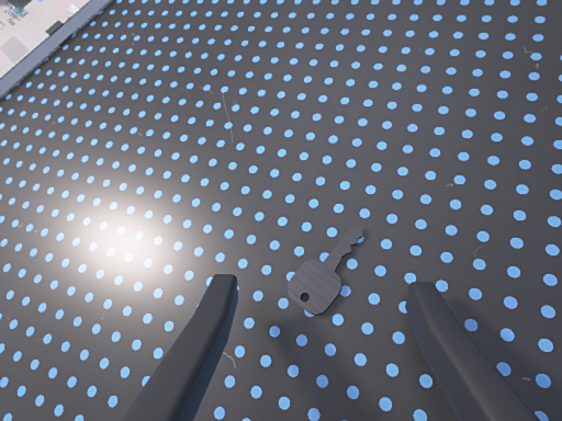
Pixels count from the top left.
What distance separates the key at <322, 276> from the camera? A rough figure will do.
157 mm.
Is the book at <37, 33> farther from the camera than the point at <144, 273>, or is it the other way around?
The book at <37, 33>.
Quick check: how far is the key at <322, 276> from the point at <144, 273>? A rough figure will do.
90 mm.
